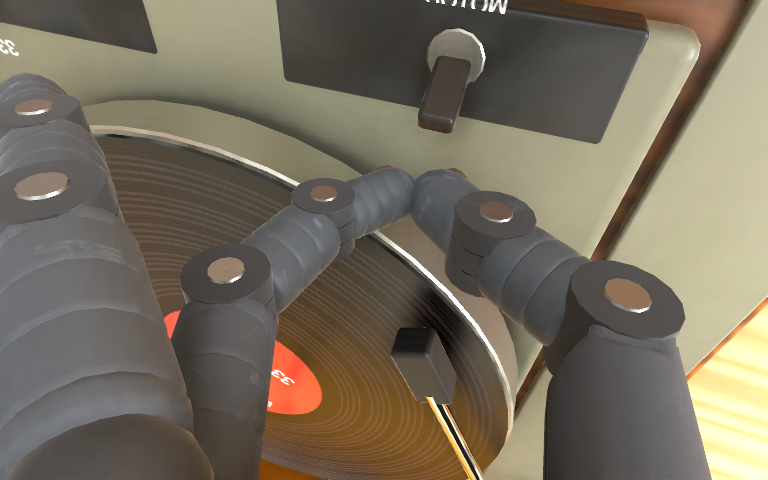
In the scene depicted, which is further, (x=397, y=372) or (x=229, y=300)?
(x=397, y=372)

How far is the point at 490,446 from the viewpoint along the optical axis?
24.1 centimetres

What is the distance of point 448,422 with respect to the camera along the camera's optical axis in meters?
0.198

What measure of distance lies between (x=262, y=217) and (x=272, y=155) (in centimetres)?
2.4

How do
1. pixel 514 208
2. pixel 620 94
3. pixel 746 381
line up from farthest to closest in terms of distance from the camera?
1. pixel 746 381
2. pixel 620 94
3. pixel 514 208

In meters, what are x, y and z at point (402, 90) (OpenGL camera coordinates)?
(0.006, 0.049, -0.154)

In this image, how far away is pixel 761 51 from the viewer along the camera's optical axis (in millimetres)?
126

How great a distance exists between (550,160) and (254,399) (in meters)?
0.123

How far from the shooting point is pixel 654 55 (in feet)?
0.412

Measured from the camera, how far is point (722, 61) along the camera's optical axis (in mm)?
131

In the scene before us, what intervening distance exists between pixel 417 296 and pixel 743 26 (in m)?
0.125

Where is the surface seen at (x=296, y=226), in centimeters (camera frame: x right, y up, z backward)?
(-2.0, 0.3, -10.5)

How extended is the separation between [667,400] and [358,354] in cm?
16.0

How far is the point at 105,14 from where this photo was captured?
16.9 cm

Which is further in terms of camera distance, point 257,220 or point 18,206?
point 257,220

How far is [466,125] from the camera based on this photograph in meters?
0.156

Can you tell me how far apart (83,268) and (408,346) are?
5.15 inches

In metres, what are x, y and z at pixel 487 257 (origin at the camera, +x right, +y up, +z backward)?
(0.023, -0.004, -0.106)

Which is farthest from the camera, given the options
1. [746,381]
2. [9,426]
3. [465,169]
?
[746,381]

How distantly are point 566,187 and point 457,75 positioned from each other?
57 millimetres

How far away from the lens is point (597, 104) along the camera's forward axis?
13.8 centimetres

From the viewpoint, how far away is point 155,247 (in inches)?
8.24

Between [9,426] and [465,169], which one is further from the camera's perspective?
[465,169]
